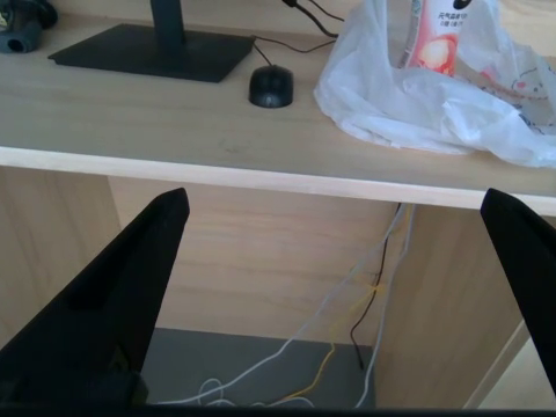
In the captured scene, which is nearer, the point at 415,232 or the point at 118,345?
the point at 118,345

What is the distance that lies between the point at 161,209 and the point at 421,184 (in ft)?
0.83

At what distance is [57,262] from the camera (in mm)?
781

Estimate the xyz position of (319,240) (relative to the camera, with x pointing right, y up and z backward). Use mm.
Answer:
(105, -83, -960)

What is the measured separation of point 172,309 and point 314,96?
0.94 meters

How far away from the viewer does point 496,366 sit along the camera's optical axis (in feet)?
1.53

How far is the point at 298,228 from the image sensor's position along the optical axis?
37.24 inches

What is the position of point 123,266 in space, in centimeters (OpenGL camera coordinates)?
(-3.7, -1.4, -9.3)

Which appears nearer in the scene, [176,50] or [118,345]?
[118,345]

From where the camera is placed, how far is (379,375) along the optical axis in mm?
1029

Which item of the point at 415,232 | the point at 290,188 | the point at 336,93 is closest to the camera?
the point at 290,188

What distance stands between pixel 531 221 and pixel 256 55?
0.53 meters

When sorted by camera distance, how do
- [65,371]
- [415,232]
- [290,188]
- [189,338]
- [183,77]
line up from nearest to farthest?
[65,371] → [290,188] → [183,77] → [415,232] → [189,338]

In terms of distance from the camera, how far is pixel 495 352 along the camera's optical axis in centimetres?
46.8

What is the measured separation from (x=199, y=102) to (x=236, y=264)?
673 mm

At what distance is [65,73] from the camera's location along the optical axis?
1.568 feet

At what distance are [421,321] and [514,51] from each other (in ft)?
1.68

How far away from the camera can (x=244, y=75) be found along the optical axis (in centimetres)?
49.7

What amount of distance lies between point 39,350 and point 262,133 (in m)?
0.32

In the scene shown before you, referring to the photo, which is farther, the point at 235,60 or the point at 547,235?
the point at 235,60

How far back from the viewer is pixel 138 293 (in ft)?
0.31

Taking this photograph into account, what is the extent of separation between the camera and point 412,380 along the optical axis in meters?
0.77

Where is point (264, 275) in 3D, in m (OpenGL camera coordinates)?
(-0.036, -0.186, -1.054)
